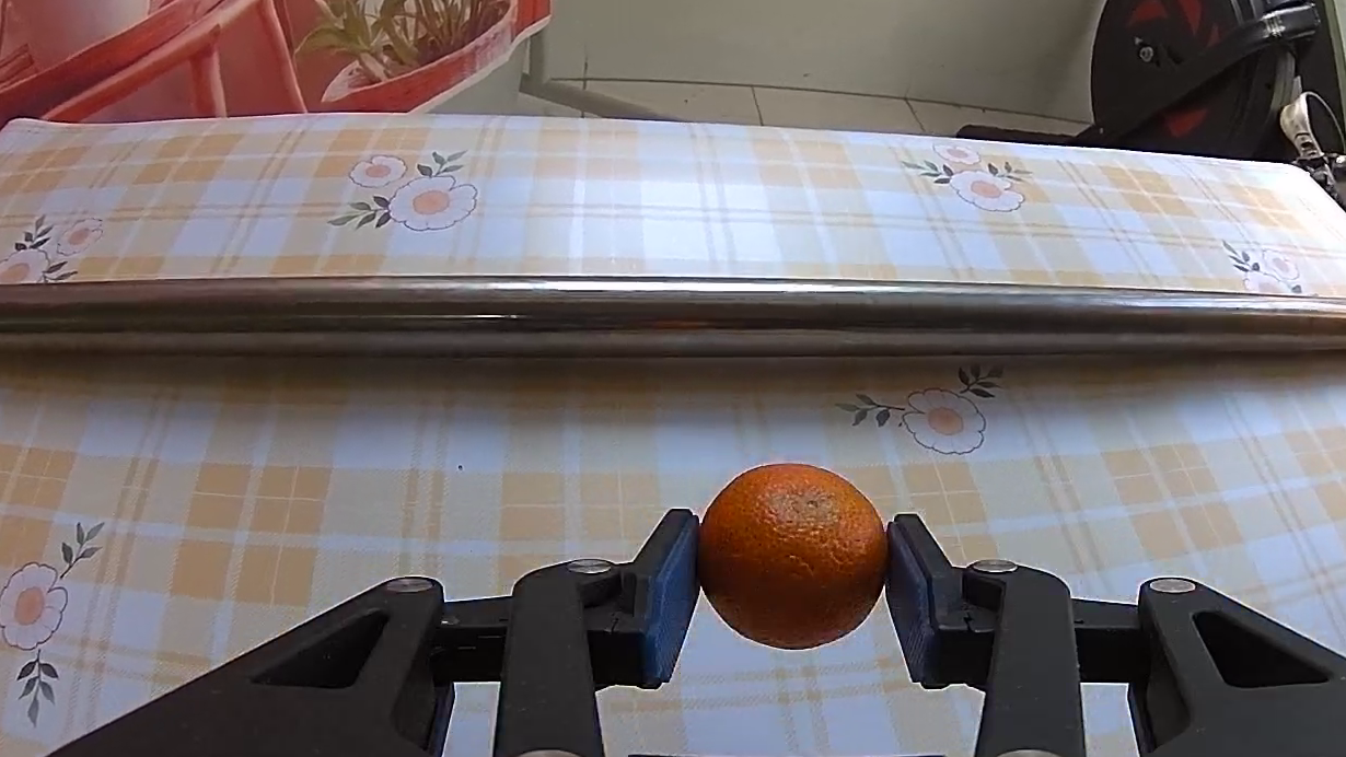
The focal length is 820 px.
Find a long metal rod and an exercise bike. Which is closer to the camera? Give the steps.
Long metal rod: at (125, 315), depth ≈ 22.1 cm
Exercise bike: at (1219, 54), depth ≈ 99.8 cm
Comparison: 22.1 < 99.8
Closer to the camera: long metal rod
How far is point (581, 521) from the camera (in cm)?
23.3
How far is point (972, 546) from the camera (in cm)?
25.1
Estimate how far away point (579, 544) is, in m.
0.227
